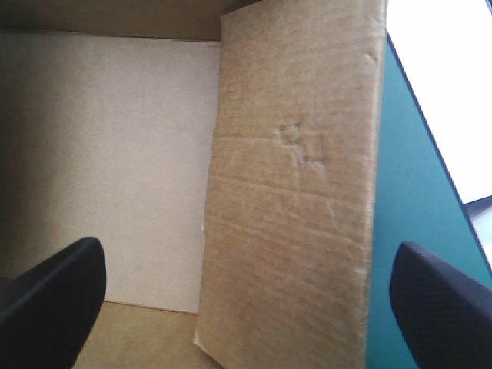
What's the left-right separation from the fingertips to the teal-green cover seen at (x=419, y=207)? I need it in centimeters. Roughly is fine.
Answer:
8 cm to the right, roughly.
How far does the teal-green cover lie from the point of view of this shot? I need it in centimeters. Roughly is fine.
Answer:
Its depth is about 18 cm.
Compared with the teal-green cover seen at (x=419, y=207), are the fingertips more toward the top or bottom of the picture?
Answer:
The fingertips are nearer the bottom of the picture than the teal-green cover seen at (x=419, y=207).
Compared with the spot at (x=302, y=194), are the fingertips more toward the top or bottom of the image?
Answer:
The fingertips are nearer the bottom of the image than the spot at (x=302, y=194).
